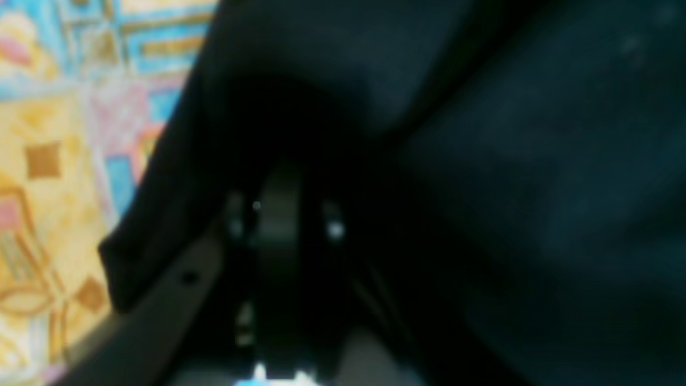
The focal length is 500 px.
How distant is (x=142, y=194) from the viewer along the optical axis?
0.104 metres

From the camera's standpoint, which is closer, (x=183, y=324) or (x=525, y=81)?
(x=183, y=324)

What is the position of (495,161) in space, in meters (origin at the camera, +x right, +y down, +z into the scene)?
(0.034, -0.007, 0.117)

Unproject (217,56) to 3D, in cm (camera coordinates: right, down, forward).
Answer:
(-2.5, -2.7, 9.8)

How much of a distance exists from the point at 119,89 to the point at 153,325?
0.182ft

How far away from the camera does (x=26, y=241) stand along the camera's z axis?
0.106 m

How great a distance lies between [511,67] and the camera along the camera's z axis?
112 millimetres

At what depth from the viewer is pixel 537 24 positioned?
0.363 ft

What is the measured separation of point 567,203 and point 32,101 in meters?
0.122

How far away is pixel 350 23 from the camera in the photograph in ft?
0.327

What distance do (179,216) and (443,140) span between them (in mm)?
61

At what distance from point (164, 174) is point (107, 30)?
0.030 m

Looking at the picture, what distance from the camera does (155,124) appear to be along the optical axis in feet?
0.338

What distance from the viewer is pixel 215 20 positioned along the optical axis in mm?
97

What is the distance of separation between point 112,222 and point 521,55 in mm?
96

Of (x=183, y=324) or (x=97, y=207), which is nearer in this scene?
(x=183, y=324)

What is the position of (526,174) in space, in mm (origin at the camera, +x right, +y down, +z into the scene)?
(42, -4, 119)

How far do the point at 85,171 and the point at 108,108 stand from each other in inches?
0.59

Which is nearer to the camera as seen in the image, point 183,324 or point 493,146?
point 183,324

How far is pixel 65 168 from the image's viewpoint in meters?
0.103

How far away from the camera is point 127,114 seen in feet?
0.336
